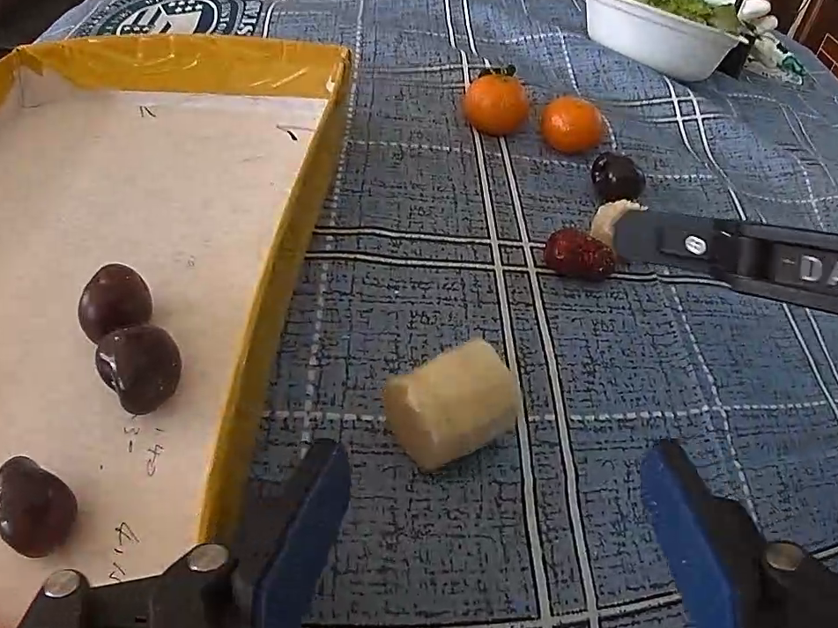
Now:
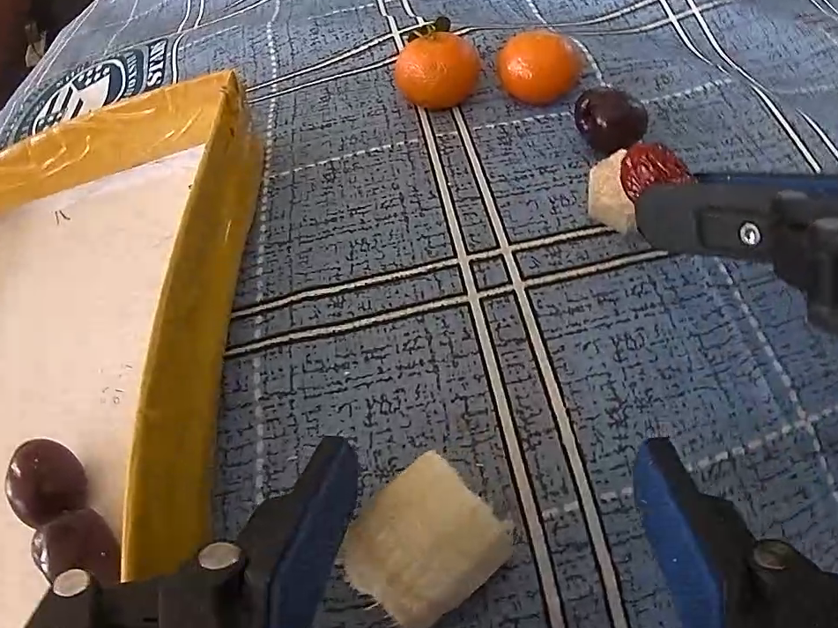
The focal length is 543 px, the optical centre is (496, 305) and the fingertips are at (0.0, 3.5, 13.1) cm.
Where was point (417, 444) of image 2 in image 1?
[445, 350]
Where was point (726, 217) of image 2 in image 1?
[679, 233]
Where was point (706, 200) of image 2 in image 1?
[666, 222]
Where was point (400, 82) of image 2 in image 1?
[465, 105]
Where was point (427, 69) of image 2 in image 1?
[493, 101]
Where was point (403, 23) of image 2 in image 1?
[471, 59]
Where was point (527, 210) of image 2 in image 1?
[545, 223]
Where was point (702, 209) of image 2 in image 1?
[663, 227]
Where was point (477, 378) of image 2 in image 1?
[494, 319]
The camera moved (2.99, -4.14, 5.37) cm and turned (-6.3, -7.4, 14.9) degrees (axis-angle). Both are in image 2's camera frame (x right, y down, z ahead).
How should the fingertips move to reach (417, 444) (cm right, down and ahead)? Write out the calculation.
Match in image 1: (445, 350)
Lens distortion: small
Corrected for the turn = (445, 350) rotated by (6.3, 7.4, -14.9) degrees = (520, 293)
Disparity in y = 293 - 444 = -151 px
Pixels from centre = 293 - 305 = -12 px
Depth = (focal length * move down - pixels from centre * move ahead) / disparity = (543 * (-4.14) - (-12) * 5.37) / (-151) = (-2248.02 - (-64.44)) / (-151) = -2183.58 / (-151) = 14.5 cm
Right of the camera ~ -2.2 cm
Down from the camera ~ 3.9 cm
From the fingertips = (right, down, depth) - fingertips = (-2.2, 3.9, 14.5) - (0.0, 3.5, 13.1) = (-2.2, 0.4, 1.4) cm
Between the fingers? maybe
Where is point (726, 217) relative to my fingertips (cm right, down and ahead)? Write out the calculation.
Match in image 1: (679, 233)
Lens distortion: large, but it mostly cancels out here
Corrected for the turn = (679, 233) rotated by (6.3, 7.4, -14.9) degrees = (731, 108)
Disparity in y = 108 - 217 = -109 px
Pixels from centre = 108 - 305 = -197 px
Depth = (focal length * move down - pixels from centre * move ahead) / disparity = (543 * (-4.14) - (-197) * 5.37) / (-109) = (-2248.02 - (-1057.89)) / (-109) = -1190.13 / (-109) = 10.9 cm
Right of the camera ~ 5.0 cm
Down from the camera ~ -1.9 cm
From the fingertips = (right, down, depth) - fingertips = (5.0, -1.9, 10.9) - (0.0, 3.5, 13.1) = (5.0, -5.4, -2.2) cm
Between the fingers? no
